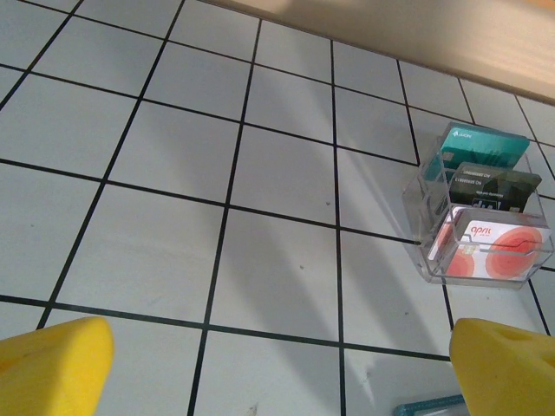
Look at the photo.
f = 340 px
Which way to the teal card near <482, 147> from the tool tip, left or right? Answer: Right
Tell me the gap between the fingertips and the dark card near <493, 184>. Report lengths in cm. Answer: Approximately 28.7 cm
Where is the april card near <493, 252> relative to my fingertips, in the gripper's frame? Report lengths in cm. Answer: 18.0 cm right, 8.7 cm down, 17.2 cm forward
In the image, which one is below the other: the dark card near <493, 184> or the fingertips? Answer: The fingertips
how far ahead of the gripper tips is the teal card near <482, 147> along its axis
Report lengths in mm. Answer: Approximately 233 mm
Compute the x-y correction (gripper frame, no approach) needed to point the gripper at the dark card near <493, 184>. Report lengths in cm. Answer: 19.0 cm right, 4.1 cm down
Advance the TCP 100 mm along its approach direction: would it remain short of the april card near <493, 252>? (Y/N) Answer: Y
